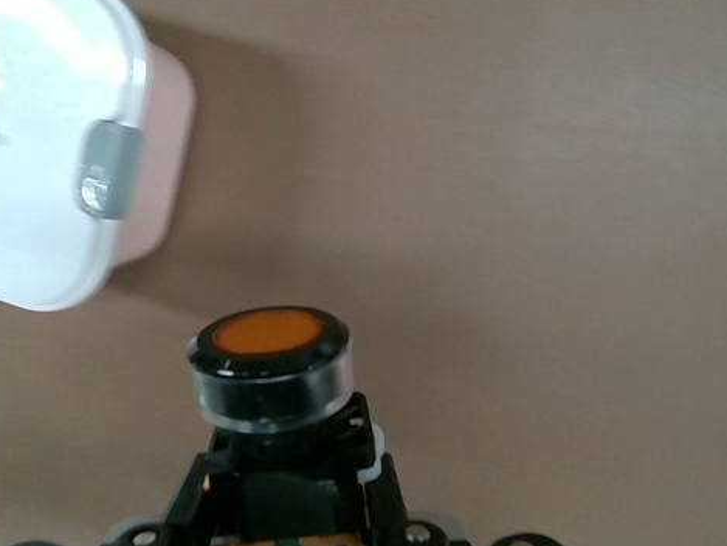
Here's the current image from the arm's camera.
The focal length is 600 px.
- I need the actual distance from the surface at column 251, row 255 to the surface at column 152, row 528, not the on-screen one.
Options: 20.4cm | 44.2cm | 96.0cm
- 44.2cm
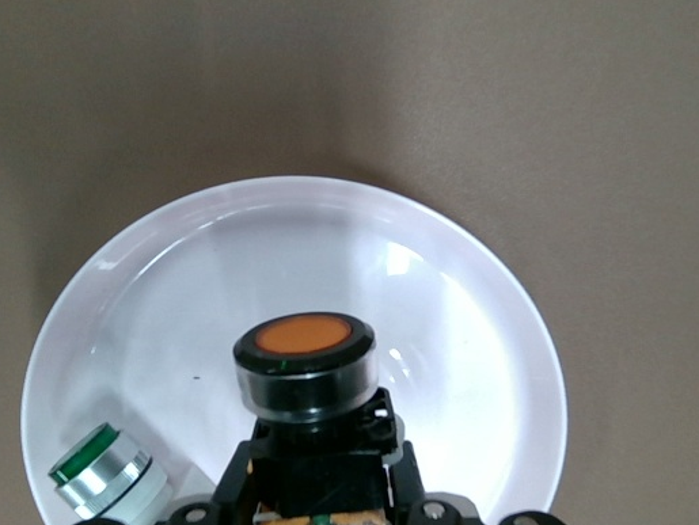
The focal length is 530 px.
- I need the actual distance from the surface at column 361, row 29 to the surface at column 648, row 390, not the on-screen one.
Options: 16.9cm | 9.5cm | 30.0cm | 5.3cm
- 16.9cm
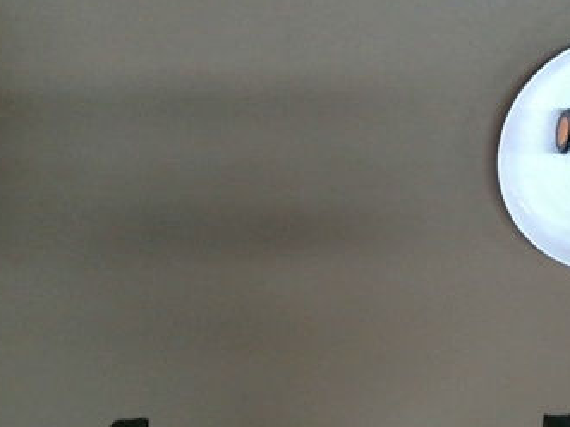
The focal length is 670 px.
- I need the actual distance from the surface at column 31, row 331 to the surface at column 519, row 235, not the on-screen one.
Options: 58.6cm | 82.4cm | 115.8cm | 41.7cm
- 41.7cm
